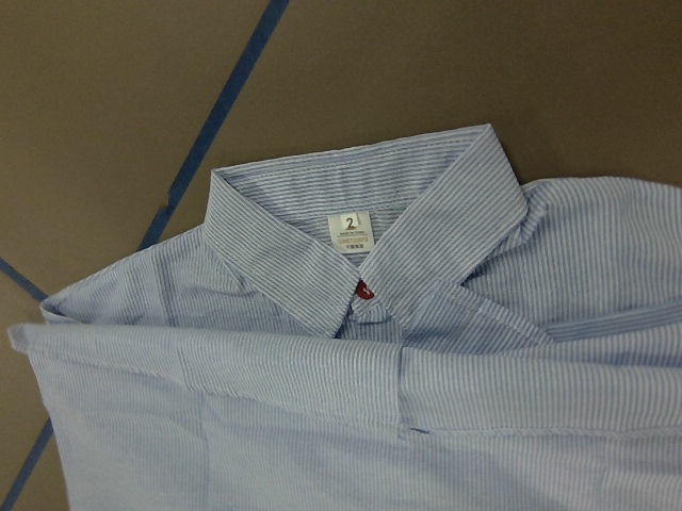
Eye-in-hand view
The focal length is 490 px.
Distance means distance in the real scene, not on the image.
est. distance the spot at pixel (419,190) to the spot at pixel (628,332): 5.1 in.
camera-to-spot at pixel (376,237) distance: 11.0 in.
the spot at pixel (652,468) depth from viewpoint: 10.2 in.
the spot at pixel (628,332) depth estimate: 9.9 in.
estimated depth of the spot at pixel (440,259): 10.5 in.
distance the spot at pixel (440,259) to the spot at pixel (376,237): 1.5 in.
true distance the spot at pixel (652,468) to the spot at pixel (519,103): 8.1 in.
